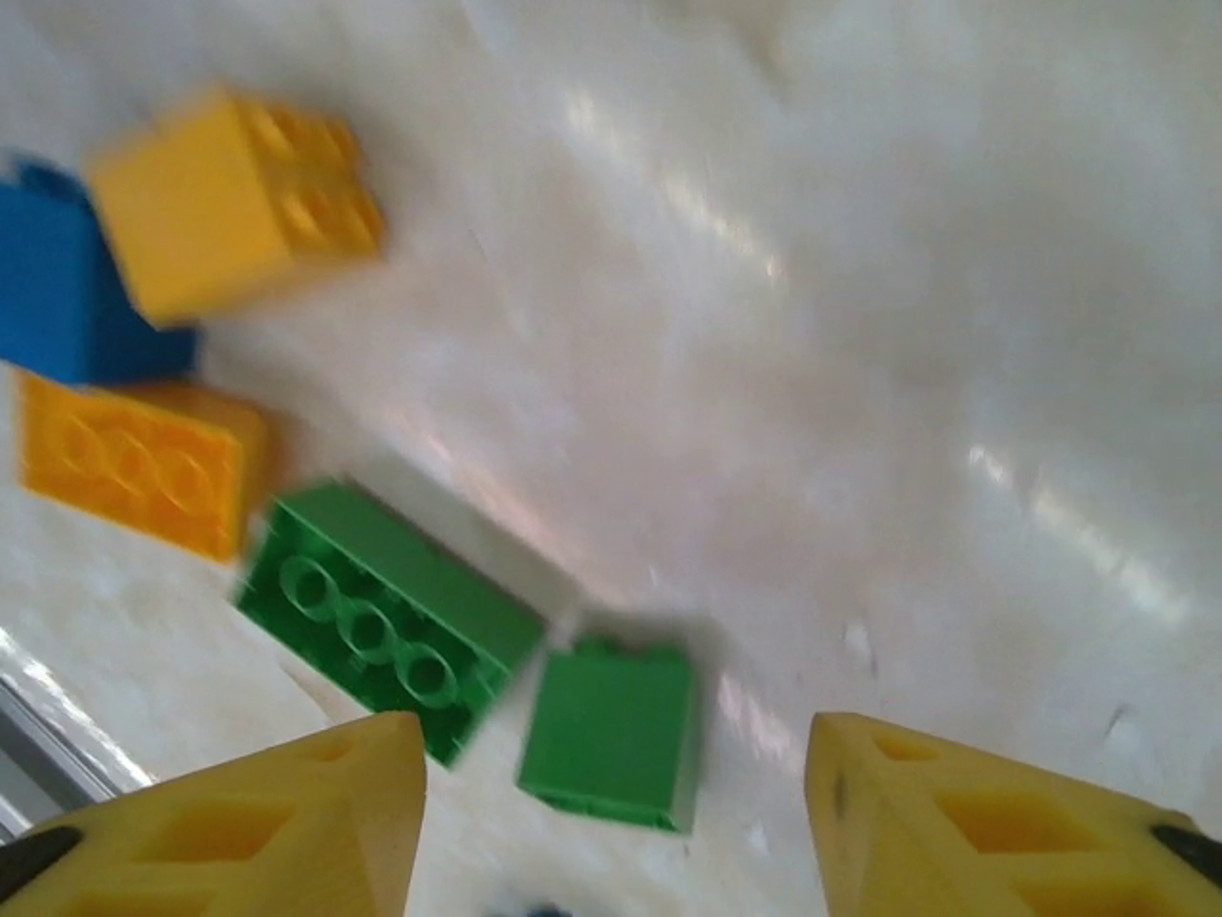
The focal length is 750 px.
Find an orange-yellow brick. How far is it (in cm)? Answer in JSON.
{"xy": [163, 459], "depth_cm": 17.0}
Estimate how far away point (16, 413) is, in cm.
20.9
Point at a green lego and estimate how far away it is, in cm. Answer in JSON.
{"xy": [346, 583], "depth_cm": 16.3}
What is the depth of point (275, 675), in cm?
20.2
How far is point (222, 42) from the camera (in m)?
0.166
